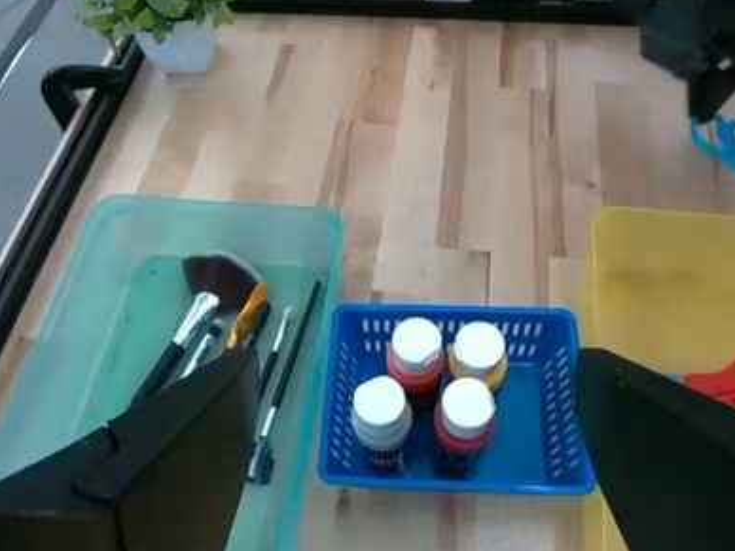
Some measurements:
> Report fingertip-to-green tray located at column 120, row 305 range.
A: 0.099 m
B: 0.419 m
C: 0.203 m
B
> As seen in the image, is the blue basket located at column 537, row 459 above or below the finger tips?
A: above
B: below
B
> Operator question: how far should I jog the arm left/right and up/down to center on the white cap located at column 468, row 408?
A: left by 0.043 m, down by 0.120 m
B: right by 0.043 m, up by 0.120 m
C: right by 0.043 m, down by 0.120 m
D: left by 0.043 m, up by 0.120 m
C
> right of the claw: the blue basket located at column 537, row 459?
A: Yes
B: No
A
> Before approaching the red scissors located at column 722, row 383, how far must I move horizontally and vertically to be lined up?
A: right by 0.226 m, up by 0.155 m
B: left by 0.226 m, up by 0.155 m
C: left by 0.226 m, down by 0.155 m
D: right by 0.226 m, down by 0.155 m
D
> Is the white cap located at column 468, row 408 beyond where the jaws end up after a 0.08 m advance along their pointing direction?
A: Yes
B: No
A
